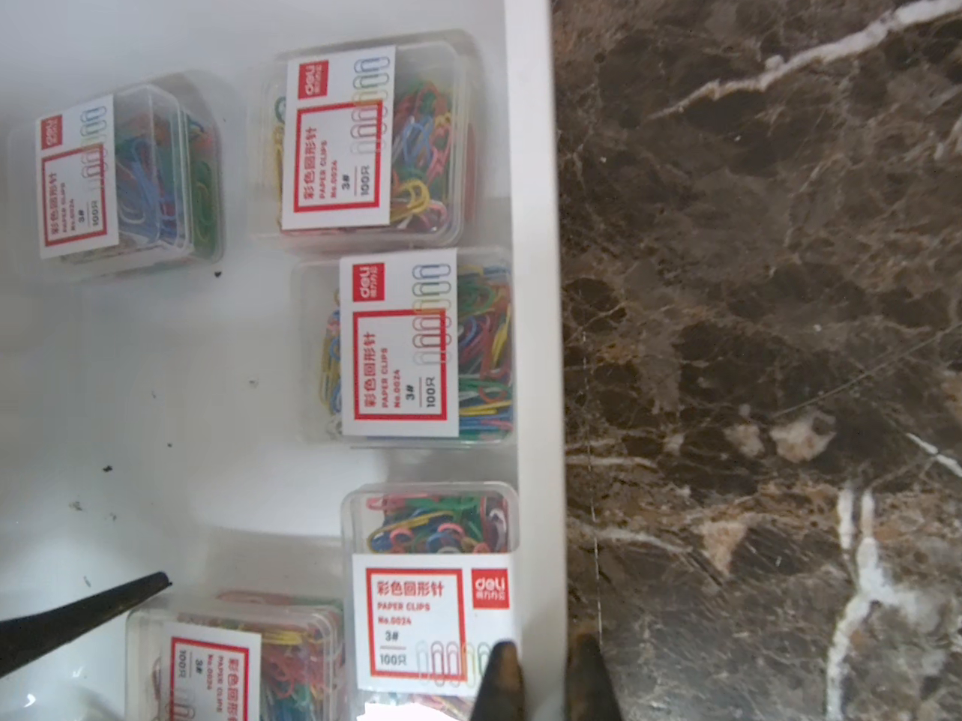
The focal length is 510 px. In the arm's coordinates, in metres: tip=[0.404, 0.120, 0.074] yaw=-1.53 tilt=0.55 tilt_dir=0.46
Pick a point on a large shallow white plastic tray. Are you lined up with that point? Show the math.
Large shallow white plastic tray: at (4, 386)
Going straight down, the gripper lands at: (596, 569)
Offset right in the picture ≈ -0.234 m
Offset up in the picture ≈ 0.054 m
Picture right, in the arm's axes = (cos(yaw), sin(yaw)) = (cos(-1.53), sin(-1.53)) = (0.041, -0.999)
Picture up, in the arm's axes = (-sin(yaw), cos(yaw)) = (0.999, 0.041)
Move = offset right * picture right + offset up * picture up = -0.234 * (0.041, -0.999) + 0.054 * (0.999, 0.041) = (0.044, 0.236) m
Target = tip + move = (0.404, 0.120) + (0.044, 0.236) = (0.448, 0.356) m
Distance to move = sqrt(0.044^2 + 0.236^2) = 0.240 m
Lined up (within 0.02 m)? 0.240 >= 0.02, so no
